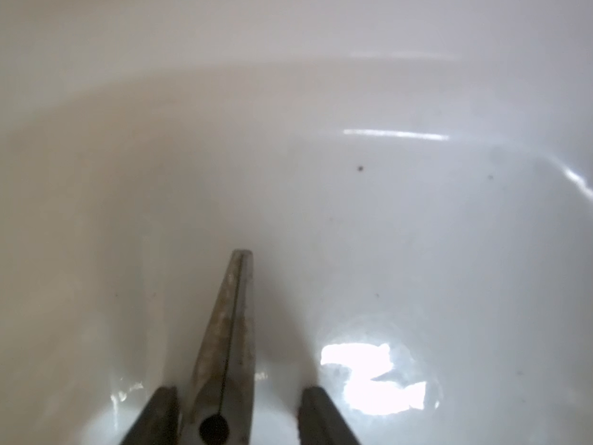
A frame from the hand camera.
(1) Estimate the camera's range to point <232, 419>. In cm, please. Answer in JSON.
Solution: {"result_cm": 7.1}
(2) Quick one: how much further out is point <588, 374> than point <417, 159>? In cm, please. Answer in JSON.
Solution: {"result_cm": 2.3}
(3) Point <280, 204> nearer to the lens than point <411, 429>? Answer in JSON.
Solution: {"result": true}
